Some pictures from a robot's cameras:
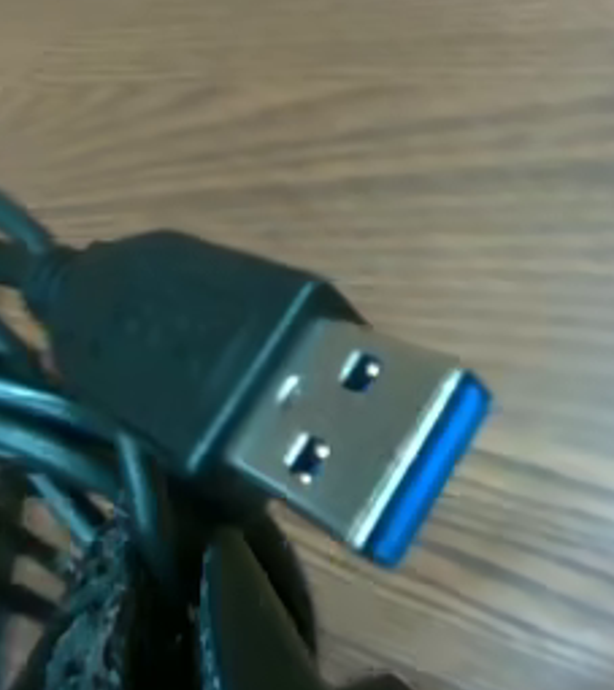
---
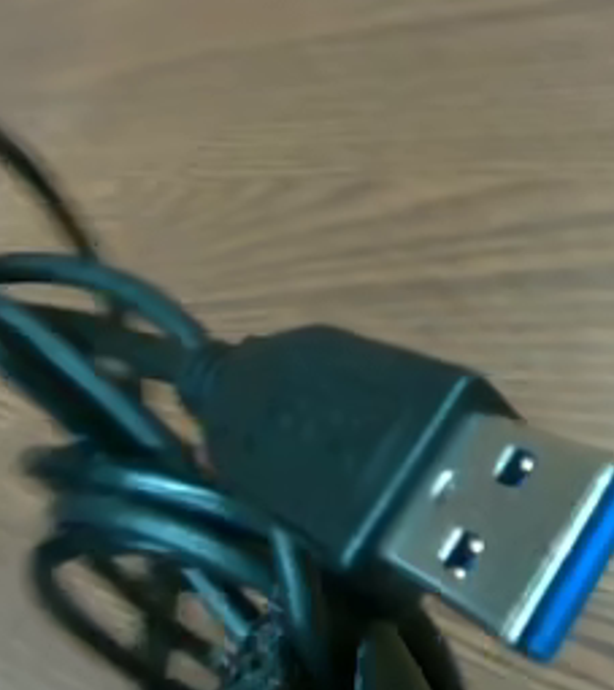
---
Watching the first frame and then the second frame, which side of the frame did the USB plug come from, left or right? Left.
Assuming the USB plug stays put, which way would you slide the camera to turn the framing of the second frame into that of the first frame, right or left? Right.
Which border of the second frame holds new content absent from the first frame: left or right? Left.
